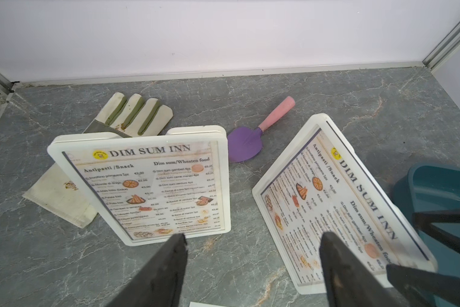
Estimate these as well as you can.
(1) Tell me how far the end effector's fingertips are from the pink handle at column 278, row 113. Answer in centimetres. Just the number.
Solution: 38.9
